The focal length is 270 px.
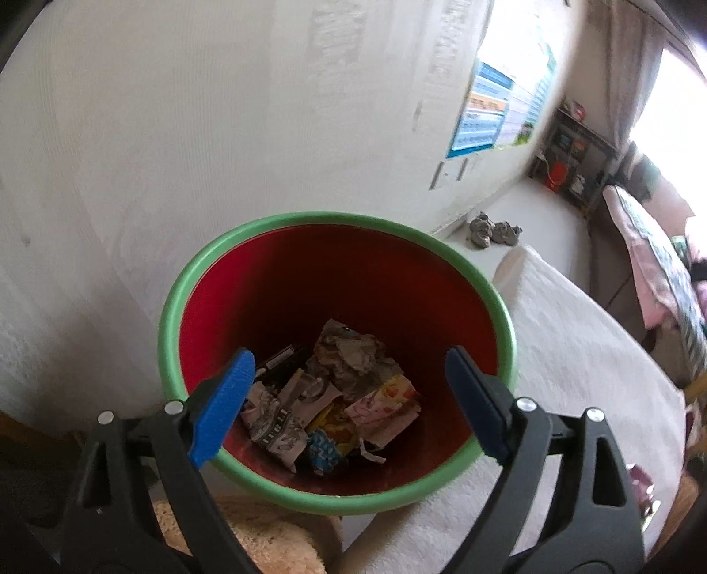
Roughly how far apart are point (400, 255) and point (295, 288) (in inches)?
4.49

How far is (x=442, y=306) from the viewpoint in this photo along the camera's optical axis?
0.24 meters

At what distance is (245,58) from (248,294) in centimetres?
23.4

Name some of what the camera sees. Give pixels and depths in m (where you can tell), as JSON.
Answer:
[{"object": "wall", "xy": [221, 111], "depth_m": 0.207}, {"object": "tan fuzzy cushion", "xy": [270, 534]}, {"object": "poster", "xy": [486, 115], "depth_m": 0.619}]

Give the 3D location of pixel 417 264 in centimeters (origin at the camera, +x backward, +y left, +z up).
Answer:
(-24.9, -6.2, 1.3)

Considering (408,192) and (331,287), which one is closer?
(331,287)

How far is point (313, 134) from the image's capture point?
30.8 centimetres

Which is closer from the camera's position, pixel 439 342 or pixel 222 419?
pixel 222 419

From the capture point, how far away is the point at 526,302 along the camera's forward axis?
0.805ft

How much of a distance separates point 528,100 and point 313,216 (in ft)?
3.96

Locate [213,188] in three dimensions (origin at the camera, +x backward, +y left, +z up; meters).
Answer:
(-0.260, 0.152, 0.100)

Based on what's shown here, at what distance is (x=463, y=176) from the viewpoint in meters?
0.78

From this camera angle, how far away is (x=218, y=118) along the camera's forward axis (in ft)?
0.69

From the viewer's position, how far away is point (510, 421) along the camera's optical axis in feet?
0.20

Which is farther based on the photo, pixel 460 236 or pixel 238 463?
pixel 460 236

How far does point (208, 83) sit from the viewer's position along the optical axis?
6.91 inches

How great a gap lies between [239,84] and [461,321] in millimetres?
304

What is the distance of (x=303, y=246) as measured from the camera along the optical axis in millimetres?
257
